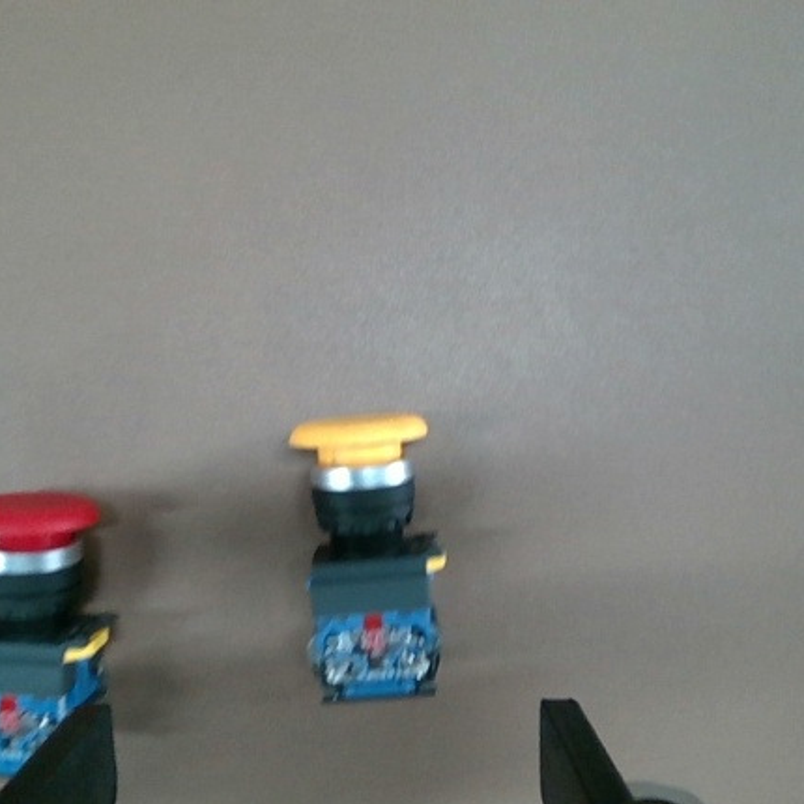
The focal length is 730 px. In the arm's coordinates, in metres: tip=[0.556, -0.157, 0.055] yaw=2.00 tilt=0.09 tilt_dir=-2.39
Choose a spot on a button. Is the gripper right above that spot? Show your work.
Button: at (367, 561)
Where the gripper would land: (338, 659)
Error right in the image ≈ 0.008 m
Error up in the image ≈ 0.028 m
Image right, in the arm's axes = (cos(yaw), sin(yaw)) = (cos(2.00), sin(2.00)) = (-0.416, 0.909)
Image up, in the arm's axes = (-sin(yaw), cos(yaw)) = (-0.909, -0.416)
Move = error right × image right + error up × image up = 0.008 × (-0.416, 0.909) + 0.028 × (-0.909, -0.416) = (-0.029, -0.004) m
Goal = tip + move = (0.556, -0.157) + (-0.029, -0.004) = (0.527, -0.161) m
Distance to move = √((-0.029)² + (-0.004)²) = 0.029 m
Lined up (within 0.02 m)? 0.029 ≥ 0.02, so no
